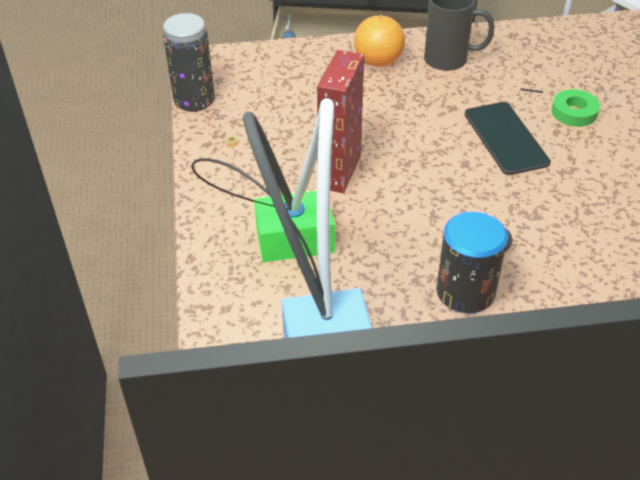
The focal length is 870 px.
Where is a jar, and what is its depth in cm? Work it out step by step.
Location: (189, 62)
Edge pixels: (182, 14), (196, 111)
Span in the image = sqrt((196 - 182)**2 + (111 - 14)**2) = 98 px
True span ~ 14.7 cm
Depth = focal length * true span / span in the image = 870 * 14.7 / 98 = 130.5 cm
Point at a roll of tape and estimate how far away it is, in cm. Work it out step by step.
Location: (573, 114)
Edge pixels: (553, 103), (597, 112)
Span in the image = sqrt((597 - 553)**2 + (112 - 103)**2) = 45 px
True span ~ 6.6 cm
Depth = focal length * true span / span in the image = 870 * 6.6 / 45 = 127.6 cm
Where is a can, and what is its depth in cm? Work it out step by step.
Location: (471, 261)
Edge pixels: (440, 257), (501, 267)
Span in the image = sqrt((501 - 440)**2 + (267 - 257)**2) = 62 px
True span ~ 7.2 cm
Depth = focal length * true span / span in the image = 870 * 7.2 / 62 = 101.0 cm
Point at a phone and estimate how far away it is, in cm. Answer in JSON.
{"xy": [507, 138], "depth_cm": 128.3}
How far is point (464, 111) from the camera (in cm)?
134.1
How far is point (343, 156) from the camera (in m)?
1.165
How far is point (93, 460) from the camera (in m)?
1.836
